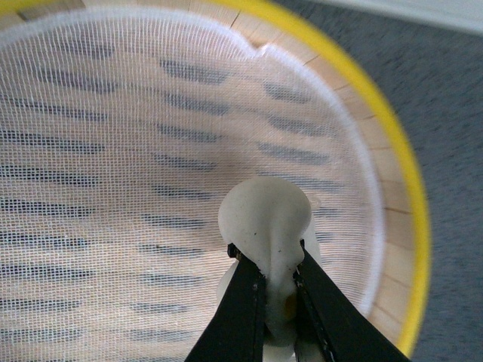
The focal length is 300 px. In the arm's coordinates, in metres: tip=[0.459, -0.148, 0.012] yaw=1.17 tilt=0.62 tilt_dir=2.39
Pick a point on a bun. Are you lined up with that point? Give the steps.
Bun: pixel (264, 215)
Where the gripper would land if lowered straight down: (271, 240)
Gap right in the picture ≈ -0.009 m
Gap up in the picture ≈ 0.009 m
Picture right, in the arm's axes = (cos(yaw), sin(yaw)) = (cos(1.17), sin(1.17)) = (0.390, 0.921)
Picture up, in the arm's axes = (-sin(yaw), cos(yaw)) = (-0.921, 0.390)
Move = gap right × picture right + gap up × picture up = -0.009 × (0.390, 0.921) + 0.009 × (-0.921, 0.390) = (-0.012, -0.005) m
Goal = tip + move = (0.459, -0.148) + (-0.012, -0.005) = (0.447, -0.153) m
Length of the move = √((-0.012)² + (-0.005)²) = 0.013 m
Lined up (within 0.02 m)? 0.013 < 0.02, so yes
